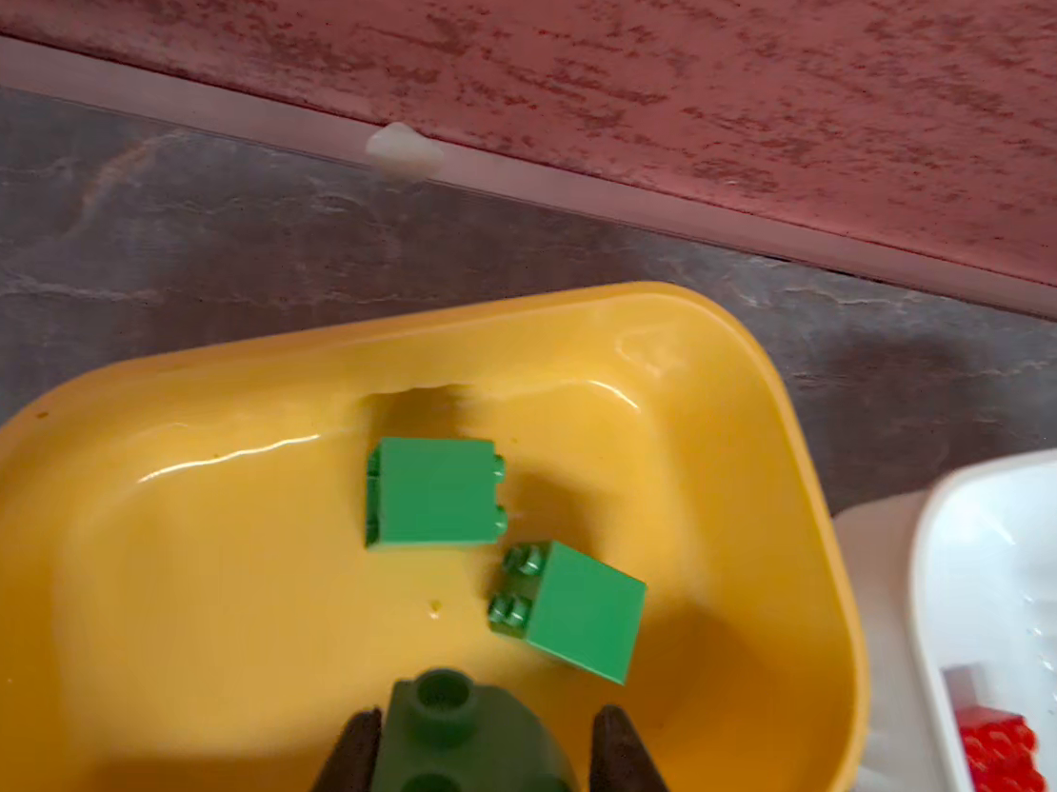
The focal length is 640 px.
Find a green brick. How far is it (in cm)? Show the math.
Location: (565, 604)
Endpoints: (504, 576), (636, 633)
Size in pixels = sqrt((636 - 504)**2 + (633 - 576)**2) = 144 px
True size ~ 4.7 cm
Depth = focal length * true size / size in pixels = 640 * 4.7 / 144 = 20.9 cm
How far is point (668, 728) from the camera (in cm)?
24.1
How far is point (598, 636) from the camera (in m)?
0.21
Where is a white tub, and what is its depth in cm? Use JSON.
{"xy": [1028, 596], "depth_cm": 31.9}
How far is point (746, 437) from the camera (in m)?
0.23
